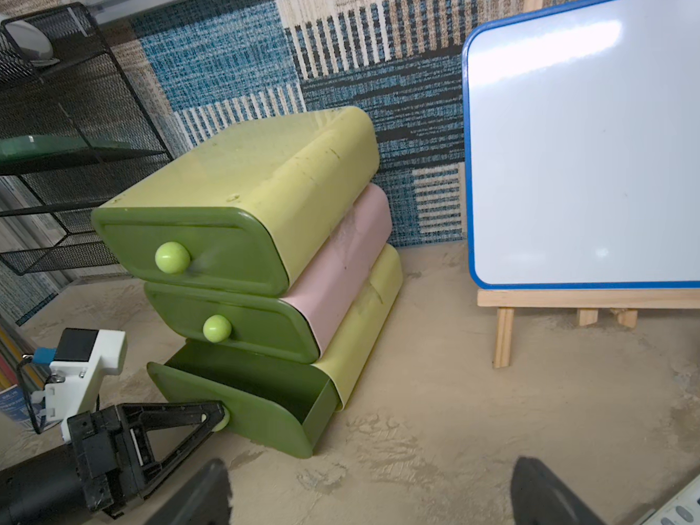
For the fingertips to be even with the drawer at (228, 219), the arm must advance 17.1 centimetres.
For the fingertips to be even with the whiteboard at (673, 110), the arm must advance 23.0 centimetres.
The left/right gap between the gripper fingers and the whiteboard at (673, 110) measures 22.5 centimetres to the right.
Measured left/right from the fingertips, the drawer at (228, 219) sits 10.0 centimetres to the left.
